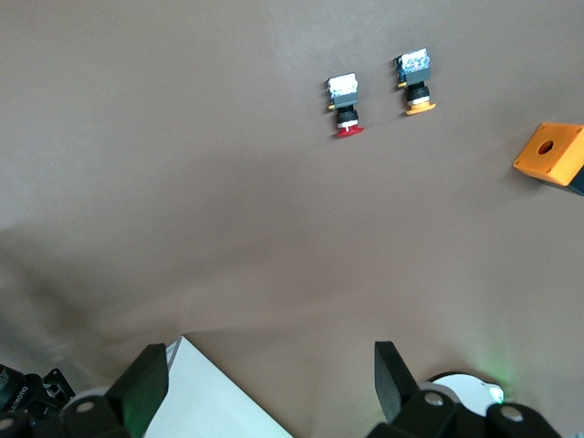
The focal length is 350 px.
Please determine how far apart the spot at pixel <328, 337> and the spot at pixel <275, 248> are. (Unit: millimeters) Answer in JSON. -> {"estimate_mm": 191}
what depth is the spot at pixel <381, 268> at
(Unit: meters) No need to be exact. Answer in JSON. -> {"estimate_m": 0.57}
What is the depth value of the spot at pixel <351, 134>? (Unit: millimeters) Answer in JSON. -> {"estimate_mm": 478}
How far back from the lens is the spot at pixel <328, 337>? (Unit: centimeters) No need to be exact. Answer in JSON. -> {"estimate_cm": 61}
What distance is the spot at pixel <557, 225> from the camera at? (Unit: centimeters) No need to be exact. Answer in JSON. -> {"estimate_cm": 56}
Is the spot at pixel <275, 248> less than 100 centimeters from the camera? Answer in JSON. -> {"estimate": true}
